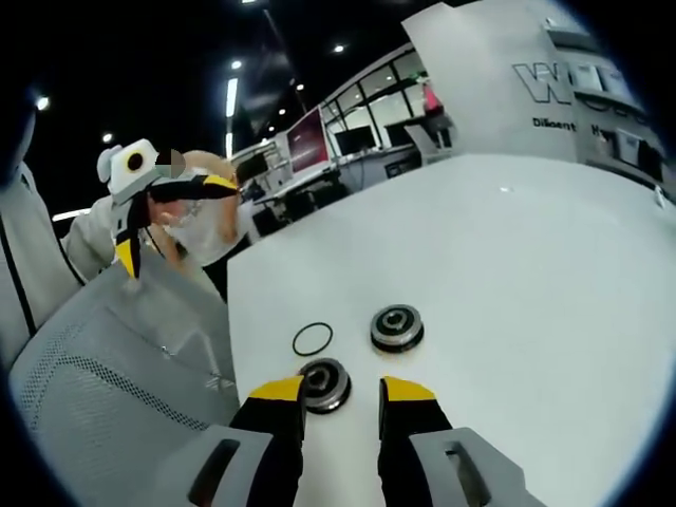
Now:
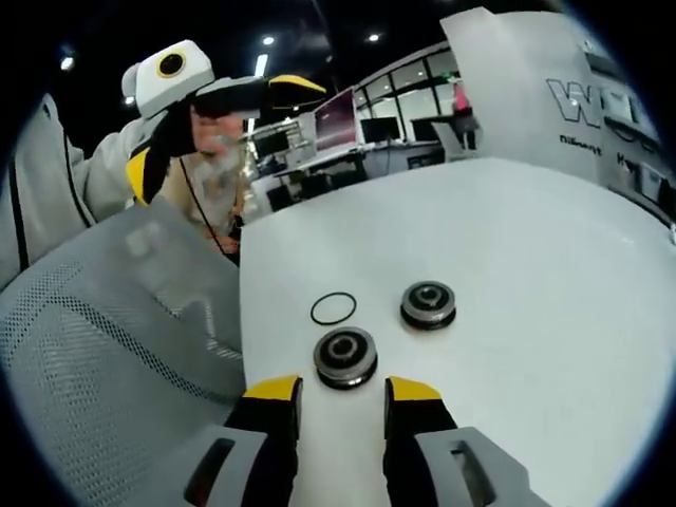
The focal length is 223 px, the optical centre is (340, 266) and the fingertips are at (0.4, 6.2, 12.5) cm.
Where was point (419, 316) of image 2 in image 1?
[387, 341]
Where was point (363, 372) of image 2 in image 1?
[337, 398]
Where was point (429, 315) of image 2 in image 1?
[396, 339]
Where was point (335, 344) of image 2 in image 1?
[311, 376]
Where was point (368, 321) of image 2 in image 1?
[342, 349]
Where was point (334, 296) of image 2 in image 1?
[312, 326]
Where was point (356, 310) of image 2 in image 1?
[332, 339]
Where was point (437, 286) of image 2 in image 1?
[403, 309]
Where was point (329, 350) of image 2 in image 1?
[306, 381]
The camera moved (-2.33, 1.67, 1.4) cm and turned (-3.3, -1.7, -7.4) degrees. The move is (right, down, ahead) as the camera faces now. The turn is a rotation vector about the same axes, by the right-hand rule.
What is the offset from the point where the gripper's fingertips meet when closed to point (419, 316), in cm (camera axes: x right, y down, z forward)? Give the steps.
Same point in image 1: (387, 341)
Lens distortion: too large to triangulate
Estimated depth: about 14.9 cm
Right of the camera: about 5.6 cm
Down from the camera: about 3.5 cm
From the fingertips = (right, down, depth) - fingertips = (5.6, 3.5, 14.9) - (0.4, 6.2, 12.5) = (5.2, -2.7, 2.4) cm
If I closed now, would that point be between the fingertips? no
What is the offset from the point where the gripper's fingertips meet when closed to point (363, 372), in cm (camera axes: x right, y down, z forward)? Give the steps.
Same point in image 1: (337, 398)
Lens distortion: too large to triangulate
Estimated depth: about 12.6 cm
Right of the camera: about 1.4 cm
Down from the camera: about 6.5 cm
From the fingertips = (right, down, depth) - fingertips = (1.4, 6.5, 12.6) - (0.4, 6.2, 12.5) = (1.0, 0.3, 0.1) cm
If I closed now, would that point be between the fingertips? yes
